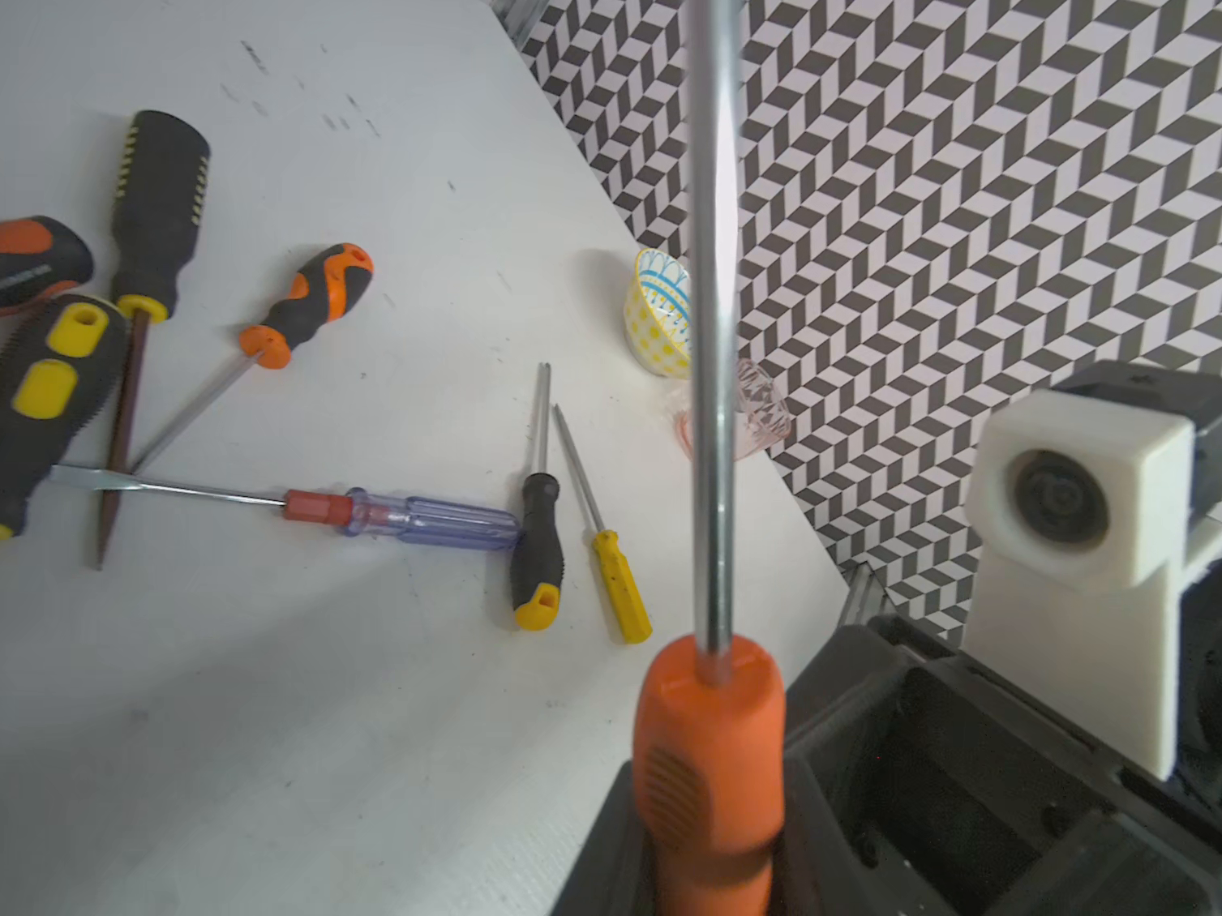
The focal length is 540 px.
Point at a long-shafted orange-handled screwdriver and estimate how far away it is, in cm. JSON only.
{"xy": [330, 282], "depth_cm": 26.8}
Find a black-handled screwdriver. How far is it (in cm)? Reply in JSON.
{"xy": [536, 556], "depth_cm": 28.7}
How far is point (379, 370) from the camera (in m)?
0.295
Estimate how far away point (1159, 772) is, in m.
0.121
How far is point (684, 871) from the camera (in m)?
0.067
